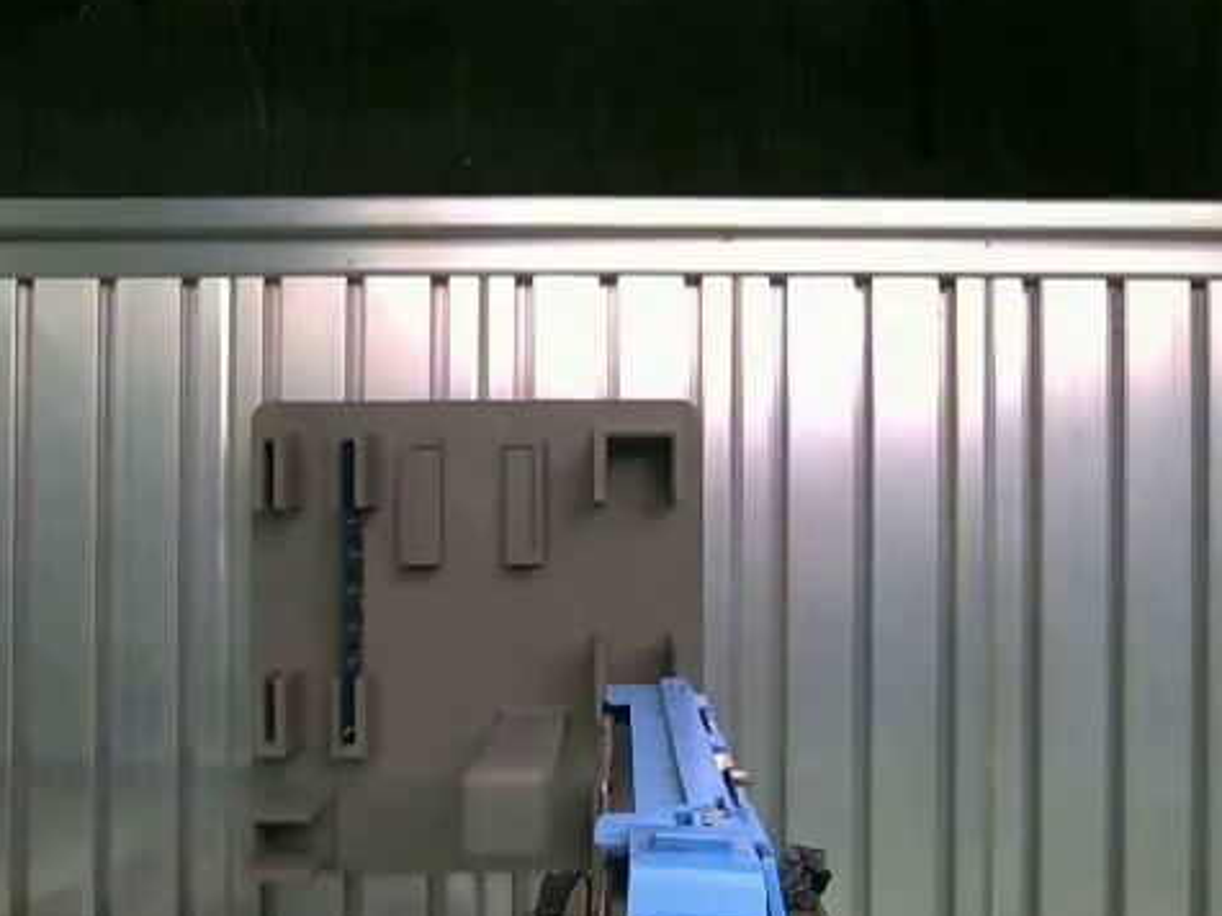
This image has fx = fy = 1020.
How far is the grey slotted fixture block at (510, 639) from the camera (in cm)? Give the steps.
Actual size ≈ 20.6 cm
Edges: (253, 639), (701, 639)
Size in pixels = 701 - 253 = 448 px
Distance = focal length · actual size / size in pixels = 1020 · 20.6 / 448 = 46.9 cm
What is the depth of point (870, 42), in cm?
129.7
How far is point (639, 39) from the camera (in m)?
1.299
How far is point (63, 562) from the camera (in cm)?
47.7
